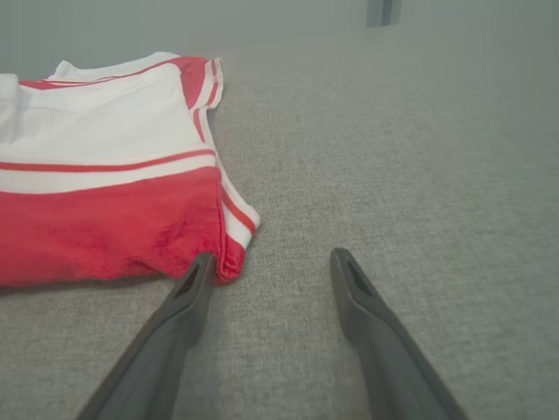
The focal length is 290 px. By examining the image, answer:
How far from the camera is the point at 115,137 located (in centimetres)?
14.4

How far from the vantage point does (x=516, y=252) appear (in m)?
0.106

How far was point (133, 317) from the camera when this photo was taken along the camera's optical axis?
9.7 cm

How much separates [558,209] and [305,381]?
0.122 m

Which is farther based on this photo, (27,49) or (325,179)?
(27,49)

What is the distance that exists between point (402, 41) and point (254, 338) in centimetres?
26.9

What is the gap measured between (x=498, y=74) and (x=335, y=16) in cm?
46.2

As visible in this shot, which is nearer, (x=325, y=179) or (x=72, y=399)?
(x=72, y=399)

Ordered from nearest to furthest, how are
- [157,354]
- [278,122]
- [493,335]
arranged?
[157,354], [493,335], [278,122]

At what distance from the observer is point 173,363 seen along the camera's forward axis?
6.8cm

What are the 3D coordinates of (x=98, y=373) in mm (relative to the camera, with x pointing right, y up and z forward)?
(-57, -52, 87)

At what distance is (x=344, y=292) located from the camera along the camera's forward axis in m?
0.083

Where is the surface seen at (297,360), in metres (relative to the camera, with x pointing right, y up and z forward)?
(0.005, -0.045, 0.086)

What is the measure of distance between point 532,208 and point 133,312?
16.0 cm

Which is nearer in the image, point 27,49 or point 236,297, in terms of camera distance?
point 236,297

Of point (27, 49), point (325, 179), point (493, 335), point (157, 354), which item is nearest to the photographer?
point (157, 354)

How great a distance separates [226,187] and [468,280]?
0.095 meters

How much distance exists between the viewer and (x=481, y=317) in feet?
0.305

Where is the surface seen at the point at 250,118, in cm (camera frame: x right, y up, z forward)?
(-1.8, 5.7, 17.9)

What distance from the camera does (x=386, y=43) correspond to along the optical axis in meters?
0.248

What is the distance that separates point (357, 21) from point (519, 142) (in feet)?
1.751

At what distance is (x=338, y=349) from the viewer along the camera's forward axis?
0.289 ft

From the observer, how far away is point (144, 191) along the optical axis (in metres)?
0.114
